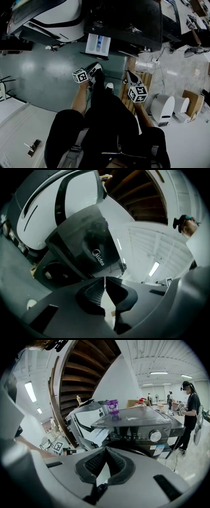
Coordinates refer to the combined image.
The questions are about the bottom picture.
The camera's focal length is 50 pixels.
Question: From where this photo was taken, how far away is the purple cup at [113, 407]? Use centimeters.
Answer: 65.2

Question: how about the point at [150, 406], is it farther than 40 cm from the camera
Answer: yep

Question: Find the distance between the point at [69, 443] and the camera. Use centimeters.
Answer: 162.0

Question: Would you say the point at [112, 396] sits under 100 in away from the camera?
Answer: yep

